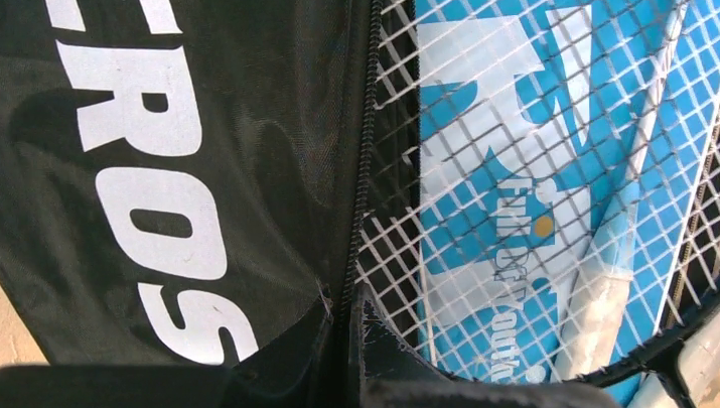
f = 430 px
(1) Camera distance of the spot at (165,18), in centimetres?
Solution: 17.9 cm
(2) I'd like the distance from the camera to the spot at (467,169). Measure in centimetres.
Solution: 20.8 cm
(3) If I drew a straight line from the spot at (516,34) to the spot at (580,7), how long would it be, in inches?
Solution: 1.4 in
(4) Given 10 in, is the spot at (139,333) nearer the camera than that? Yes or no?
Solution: Yes
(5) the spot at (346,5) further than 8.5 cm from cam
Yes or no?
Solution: Yes
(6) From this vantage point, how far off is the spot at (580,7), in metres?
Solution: 0.205 m
